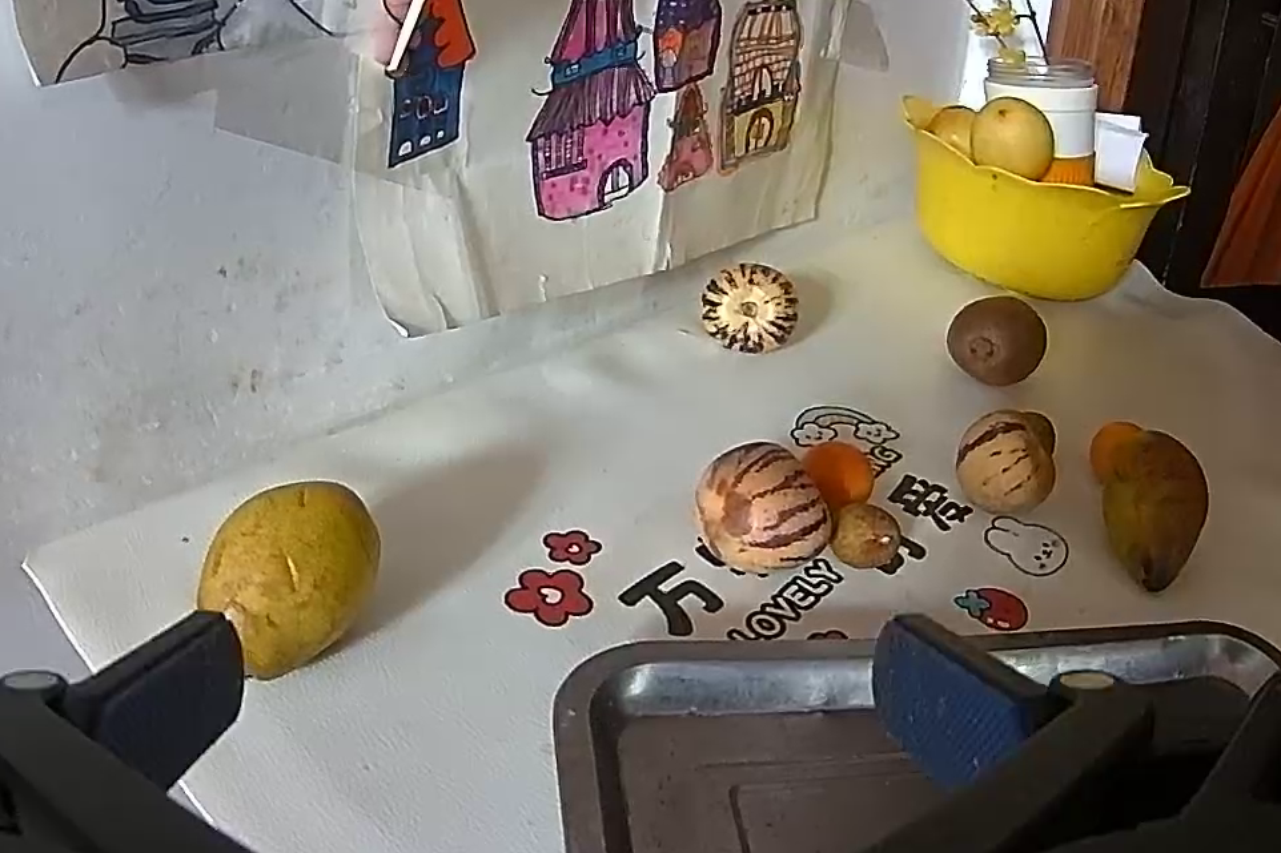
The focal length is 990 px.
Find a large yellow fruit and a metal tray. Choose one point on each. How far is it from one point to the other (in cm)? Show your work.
Large yellow fruit: pixel (293, 562), depth ≈ 29.6 cm
Metal tray: pixel (707, 765), depth ≈ 28.9 cm
Difference across the image ≈ 14.3 cm
Depth difference = 29.6 - 28.9 = 0.7 cm
Total distance = sqrt(difference across the image^2 + depth difference^2) = sqrt(14.3^2 + 0.7^2) = 14.3 cm
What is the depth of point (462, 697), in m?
0.314
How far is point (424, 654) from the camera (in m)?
0.328
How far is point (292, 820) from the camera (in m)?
0.263
